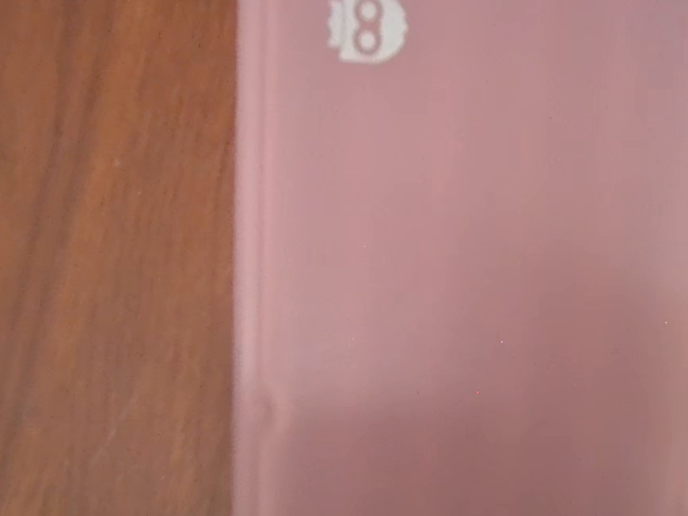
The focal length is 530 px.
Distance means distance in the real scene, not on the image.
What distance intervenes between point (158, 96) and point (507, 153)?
62mm

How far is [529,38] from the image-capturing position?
0.086 metres

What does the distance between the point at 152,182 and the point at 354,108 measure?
0.132 ft

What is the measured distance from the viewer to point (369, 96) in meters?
0.090

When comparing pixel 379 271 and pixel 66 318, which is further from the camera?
pixel 66 318

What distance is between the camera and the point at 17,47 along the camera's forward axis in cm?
11.3

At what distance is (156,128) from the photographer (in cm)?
10.7

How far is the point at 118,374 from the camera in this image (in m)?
0.109

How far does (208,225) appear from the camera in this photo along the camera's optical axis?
0.344 feet

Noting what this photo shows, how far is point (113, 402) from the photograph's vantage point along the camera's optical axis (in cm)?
10.9

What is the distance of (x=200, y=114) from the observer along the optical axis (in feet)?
0.345

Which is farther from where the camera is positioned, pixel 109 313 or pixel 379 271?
pixel 109 313

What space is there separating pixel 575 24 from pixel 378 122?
3.5 centimetres

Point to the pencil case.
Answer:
(482, 248)

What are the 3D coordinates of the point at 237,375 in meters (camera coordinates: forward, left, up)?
(0.100, 0.018, -0.020)

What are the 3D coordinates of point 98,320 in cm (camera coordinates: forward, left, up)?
(11.0, 4.4, -1.2)

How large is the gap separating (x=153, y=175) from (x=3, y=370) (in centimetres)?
4.6

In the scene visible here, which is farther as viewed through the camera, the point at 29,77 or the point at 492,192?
the point at 29,77
